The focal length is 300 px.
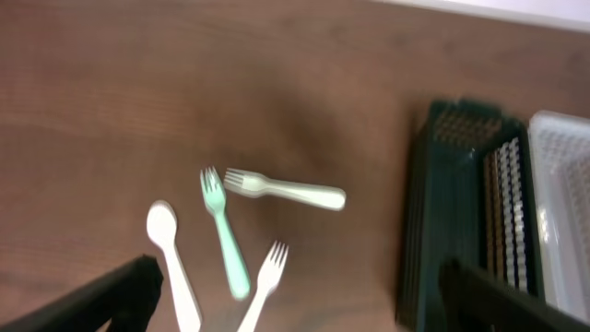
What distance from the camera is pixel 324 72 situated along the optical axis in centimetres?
48.0

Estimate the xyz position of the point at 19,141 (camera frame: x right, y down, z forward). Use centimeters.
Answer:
(-36.7, -3.3, 39.2)

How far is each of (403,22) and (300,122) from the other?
28.6cm

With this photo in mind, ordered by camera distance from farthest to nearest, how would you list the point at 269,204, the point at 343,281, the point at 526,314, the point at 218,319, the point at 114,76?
the point at 114,76, the point at 269,204, the point at 343,281, the point at 218,319, the point at 526,314

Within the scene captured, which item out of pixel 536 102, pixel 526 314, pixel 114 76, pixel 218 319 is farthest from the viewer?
pixel 536 102

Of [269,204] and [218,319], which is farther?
[269,204]

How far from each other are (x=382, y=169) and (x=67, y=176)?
41.9 cm

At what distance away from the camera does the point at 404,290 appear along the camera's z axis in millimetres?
347

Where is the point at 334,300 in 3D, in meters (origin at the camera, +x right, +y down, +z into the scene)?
(0.044, 0.160, 0.357)

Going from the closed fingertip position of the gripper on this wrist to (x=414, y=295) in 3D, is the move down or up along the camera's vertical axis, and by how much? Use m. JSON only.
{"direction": "down", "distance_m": 0.103}

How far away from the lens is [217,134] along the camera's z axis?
0.423 metres

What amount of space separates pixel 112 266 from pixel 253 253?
0.535 feet

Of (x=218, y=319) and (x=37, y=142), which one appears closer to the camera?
(x=218, y=319)

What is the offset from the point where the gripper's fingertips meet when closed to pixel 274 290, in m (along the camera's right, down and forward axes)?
(-0.027, 0.114, 0.259)

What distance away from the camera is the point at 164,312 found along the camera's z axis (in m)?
0.336

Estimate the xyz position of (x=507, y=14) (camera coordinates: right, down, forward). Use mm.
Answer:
(396, -287, 558)

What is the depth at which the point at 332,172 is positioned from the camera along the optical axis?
0.417 m

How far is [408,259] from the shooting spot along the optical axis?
1.164 feet

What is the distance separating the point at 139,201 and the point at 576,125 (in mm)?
584

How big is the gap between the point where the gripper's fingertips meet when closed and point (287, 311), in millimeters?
287

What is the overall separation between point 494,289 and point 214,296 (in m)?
0.336

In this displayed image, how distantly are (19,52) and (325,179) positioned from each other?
0.492 meters

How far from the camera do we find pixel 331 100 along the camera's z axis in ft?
1.516

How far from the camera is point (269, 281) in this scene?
35.6cm

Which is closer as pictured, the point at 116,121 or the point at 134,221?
the point at 134,221

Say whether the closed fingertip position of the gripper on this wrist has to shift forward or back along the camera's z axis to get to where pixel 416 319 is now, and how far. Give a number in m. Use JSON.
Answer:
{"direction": "forward", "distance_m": 0.192}

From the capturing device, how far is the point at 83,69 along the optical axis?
0.442 meters
